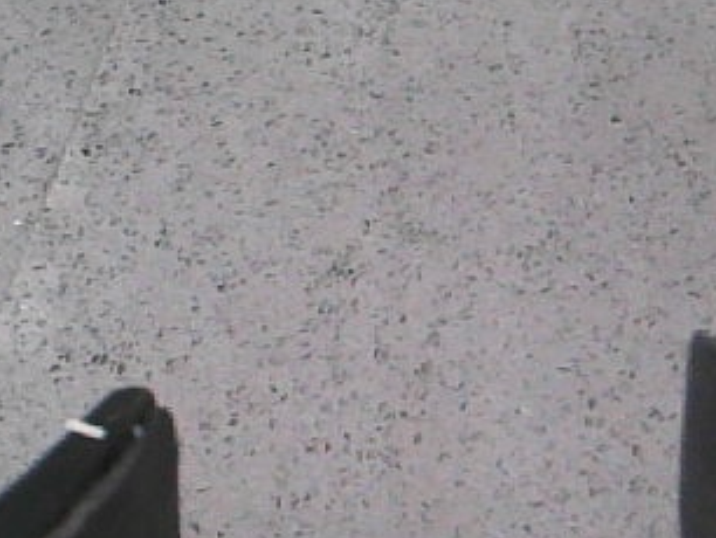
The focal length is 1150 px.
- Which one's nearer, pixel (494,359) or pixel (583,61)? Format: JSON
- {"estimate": "pixel (494,359)"}
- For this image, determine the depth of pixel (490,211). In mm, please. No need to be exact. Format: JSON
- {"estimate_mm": 310}
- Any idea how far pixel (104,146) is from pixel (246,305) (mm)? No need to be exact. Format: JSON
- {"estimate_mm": 68}
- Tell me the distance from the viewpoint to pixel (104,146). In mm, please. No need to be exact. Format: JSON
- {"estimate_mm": 326}
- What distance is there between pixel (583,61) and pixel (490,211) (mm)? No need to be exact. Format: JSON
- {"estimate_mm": 62}
